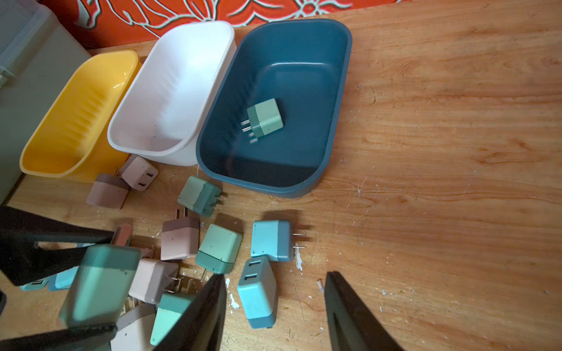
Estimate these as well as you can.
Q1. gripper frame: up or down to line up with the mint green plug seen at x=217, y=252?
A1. Down.

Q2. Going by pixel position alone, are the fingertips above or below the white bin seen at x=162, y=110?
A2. Below.

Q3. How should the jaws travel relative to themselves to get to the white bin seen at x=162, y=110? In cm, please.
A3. 22.0 centimetres to the left / 1.5 centimetres up / 32.6 centimetres forward.

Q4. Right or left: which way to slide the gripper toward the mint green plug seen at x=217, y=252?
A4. Left.

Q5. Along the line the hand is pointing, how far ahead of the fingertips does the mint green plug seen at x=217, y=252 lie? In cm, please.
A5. 10.2 centimetres.

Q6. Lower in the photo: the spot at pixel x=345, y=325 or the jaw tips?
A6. The spot at pixel x=345, y=325.

